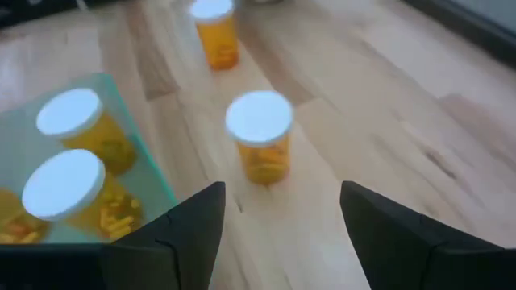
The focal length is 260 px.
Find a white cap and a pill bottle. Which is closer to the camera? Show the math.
White cap: pixel (63, 185), depth ≈ 15.1 cm
Pill bottle: pixel (260, 112), depth ≈ 17.4 cm
Depths: 15.1 < 17.4
Answer: white cap
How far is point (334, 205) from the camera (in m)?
0.201
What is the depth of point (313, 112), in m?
0.259
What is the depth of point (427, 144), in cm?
22.4
